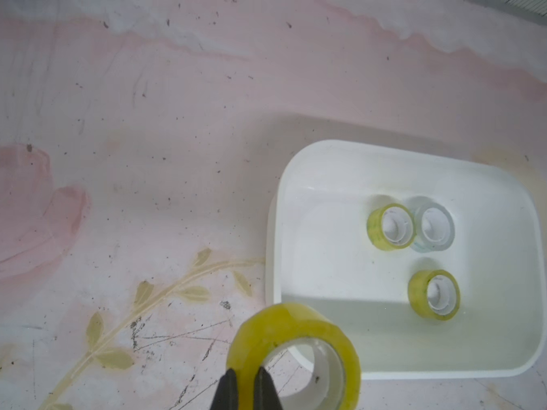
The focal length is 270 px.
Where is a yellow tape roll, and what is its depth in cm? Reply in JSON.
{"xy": [433, 288], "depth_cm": 28.4}
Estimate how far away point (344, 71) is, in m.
0.301
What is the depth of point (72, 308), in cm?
21.8
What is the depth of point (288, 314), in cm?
9.9
